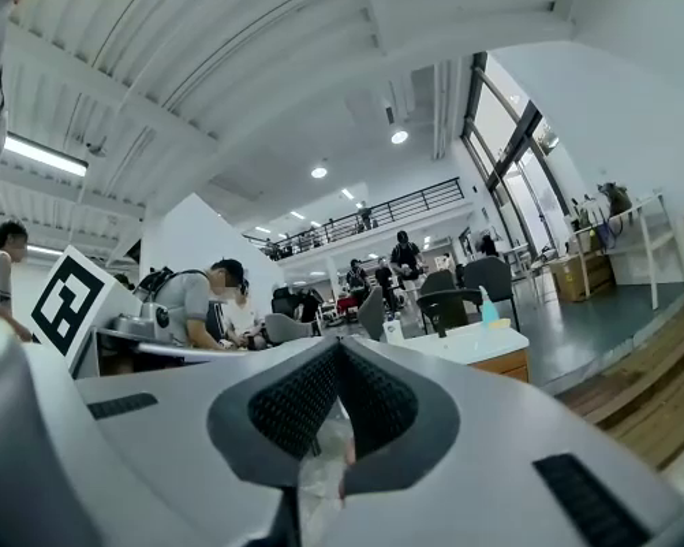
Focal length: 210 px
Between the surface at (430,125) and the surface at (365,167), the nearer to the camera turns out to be the surface at (430,125).
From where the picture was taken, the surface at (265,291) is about 537 centimetres away.
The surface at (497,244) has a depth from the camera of 458 centimetres.
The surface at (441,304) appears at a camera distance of 128 centimetres.
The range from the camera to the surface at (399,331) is 109 centimetres.
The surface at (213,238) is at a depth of 376 centimetres.
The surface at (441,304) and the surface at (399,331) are 40 centimetres apart.
